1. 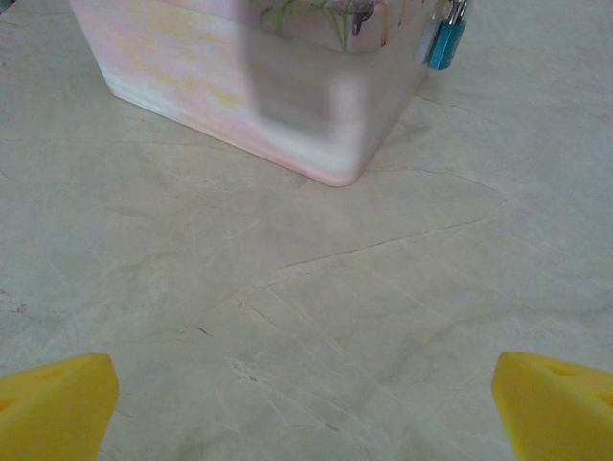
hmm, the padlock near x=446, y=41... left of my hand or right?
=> The padlock near x=446, y=41? right.
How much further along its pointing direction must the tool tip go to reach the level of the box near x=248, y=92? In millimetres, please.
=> 114 mm or so.
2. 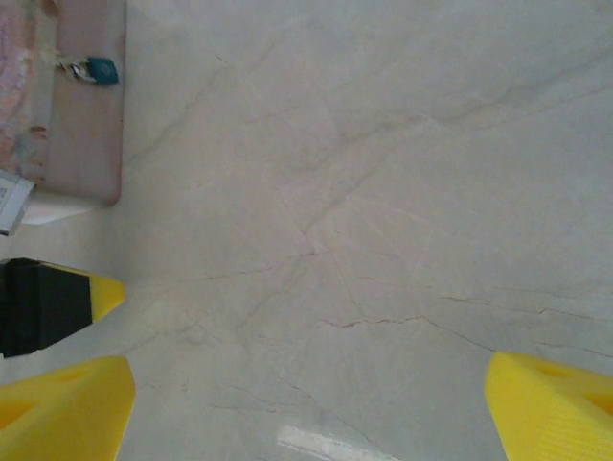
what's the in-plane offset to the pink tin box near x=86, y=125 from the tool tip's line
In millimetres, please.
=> Just 210 mm left and 6 mm up.
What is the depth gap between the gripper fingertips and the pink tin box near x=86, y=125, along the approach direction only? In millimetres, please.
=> 298 mm or so.
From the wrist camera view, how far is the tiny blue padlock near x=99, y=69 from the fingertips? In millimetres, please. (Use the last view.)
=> The gap is 395 mm.
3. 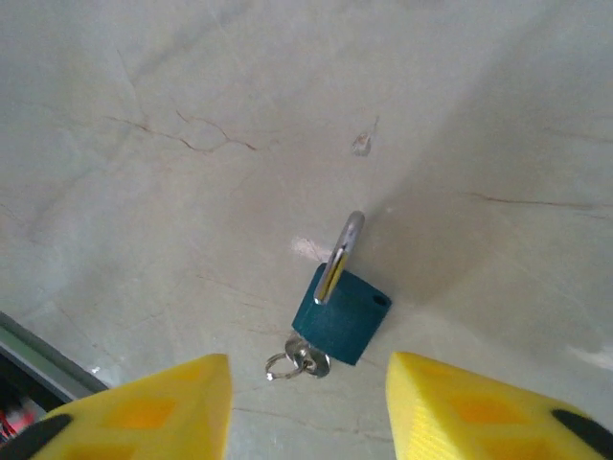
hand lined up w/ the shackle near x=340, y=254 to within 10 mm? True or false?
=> false
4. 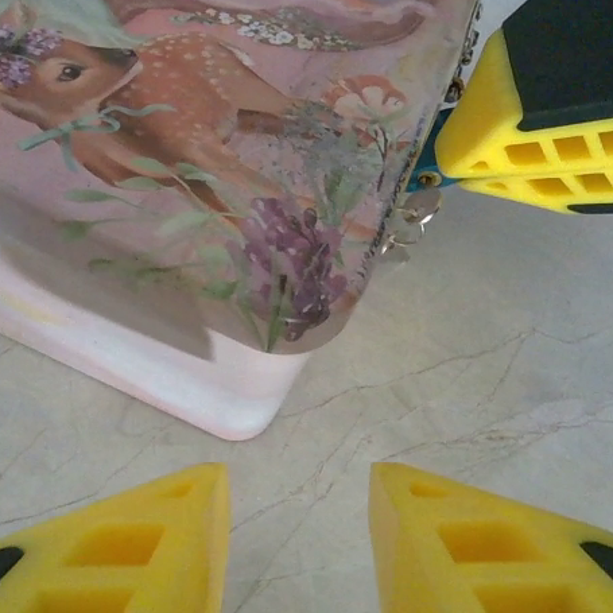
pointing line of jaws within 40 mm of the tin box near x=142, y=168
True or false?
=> false
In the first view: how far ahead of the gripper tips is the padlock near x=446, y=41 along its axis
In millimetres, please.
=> 169 mm along the approach axis.
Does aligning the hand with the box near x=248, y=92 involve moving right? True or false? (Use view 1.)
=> false
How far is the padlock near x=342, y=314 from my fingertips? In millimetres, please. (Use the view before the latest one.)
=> Distance is 25 mm.
